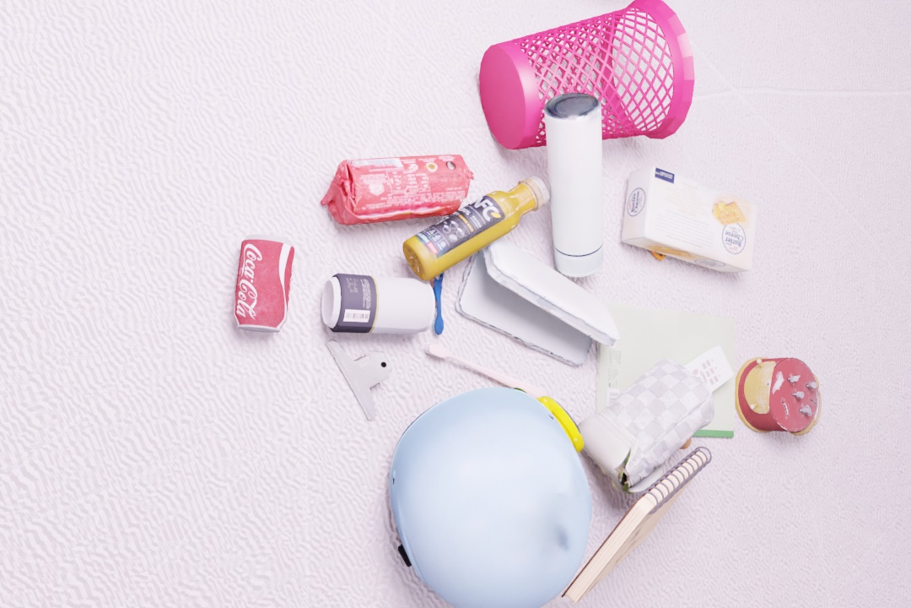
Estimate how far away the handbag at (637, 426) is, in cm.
100.3
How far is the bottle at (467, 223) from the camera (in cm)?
91.1
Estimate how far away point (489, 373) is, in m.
0.95
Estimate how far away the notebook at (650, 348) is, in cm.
110.9
